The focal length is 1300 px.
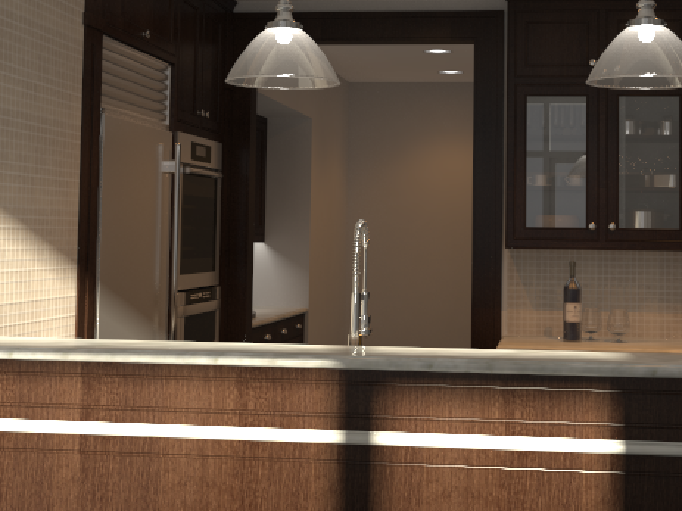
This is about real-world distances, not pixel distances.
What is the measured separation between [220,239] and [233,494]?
10.8 feet

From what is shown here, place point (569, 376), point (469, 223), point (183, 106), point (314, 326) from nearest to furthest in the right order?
point (569, 376), point (183, 106), point (314, 326), point (469, 223)

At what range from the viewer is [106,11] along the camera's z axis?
15.8 ft

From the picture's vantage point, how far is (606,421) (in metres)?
3.18

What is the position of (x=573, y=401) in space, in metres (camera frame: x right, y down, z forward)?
(0.57, 0.35, 3.19)

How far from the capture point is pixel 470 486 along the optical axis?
10.6 feet

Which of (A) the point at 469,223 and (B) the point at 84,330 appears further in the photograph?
(A) the point at 469,223

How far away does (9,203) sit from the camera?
4027 millimetres

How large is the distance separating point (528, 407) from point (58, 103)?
6.69 ft

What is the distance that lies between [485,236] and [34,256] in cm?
283

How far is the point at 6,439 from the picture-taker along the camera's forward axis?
3.41 meters

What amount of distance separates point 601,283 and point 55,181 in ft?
10.00

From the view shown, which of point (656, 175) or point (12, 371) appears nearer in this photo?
point (12, 371)

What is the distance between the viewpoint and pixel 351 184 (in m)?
10.2

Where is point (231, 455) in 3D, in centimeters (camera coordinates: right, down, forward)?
(-27, 50, 332)

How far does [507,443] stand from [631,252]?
3.39 m

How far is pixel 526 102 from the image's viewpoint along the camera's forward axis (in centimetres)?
616

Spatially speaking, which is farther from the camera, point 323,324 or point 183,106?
point 323,324

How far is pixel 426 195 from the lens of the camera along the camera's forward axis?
397 inches

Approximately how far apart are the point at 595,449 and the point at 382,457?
0.52 meters

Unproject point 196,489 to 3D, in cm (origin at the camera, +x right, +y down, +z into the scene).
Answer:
(-36, 59, 334)

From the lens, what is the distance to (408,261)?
33.2ft

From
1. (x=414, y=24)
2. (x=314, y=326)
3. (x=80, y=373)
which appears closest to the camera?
(x=80, y=373)
